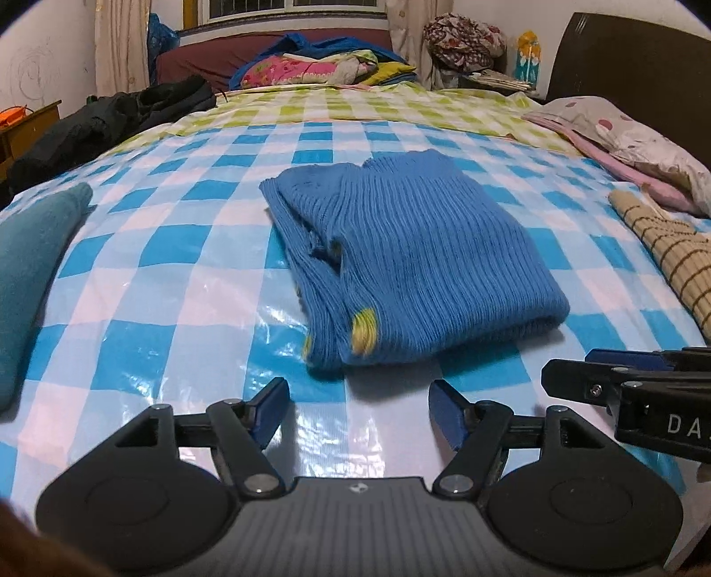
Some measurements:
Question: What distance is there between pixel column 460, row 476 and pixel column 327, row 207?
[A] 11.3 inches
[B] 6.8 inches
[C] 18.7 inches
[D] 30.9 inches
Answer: [B] 6.8 inches

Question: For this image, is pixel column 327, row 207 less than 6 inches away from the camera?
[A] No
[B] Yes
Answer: [A] No

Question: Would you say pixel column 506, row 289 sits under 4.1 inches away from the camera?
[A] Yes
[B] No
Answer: [B] No

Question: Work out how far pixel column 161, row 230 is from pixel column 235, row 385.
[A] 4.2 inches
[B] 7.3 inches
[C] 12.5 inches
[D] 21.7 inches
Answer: [B] 7.3 inches

